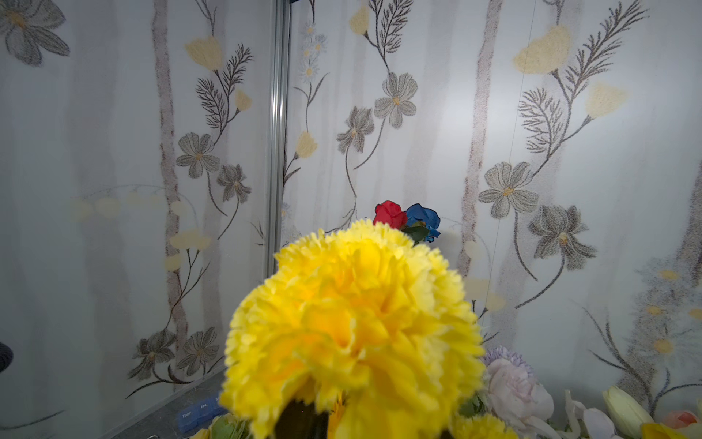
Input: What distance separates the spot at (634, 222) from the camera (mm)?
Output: Depth: 371 millimeters.
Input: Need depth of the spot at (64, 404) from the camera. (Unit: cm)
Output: Somewhere near 46.5 centimeters.
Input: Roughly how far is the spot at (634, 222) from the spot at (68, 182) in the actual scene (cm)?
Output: Straight line: 92.2 centimeters.
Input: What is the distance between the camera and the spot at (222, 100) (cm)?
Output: The spot at (222, 100) sits about 60.8 centimeters away.
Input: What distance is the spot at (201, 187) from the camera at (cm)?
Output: It's 60.1 centimeters away.
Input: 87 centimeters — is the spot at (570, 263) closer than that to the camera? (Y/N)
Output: Y
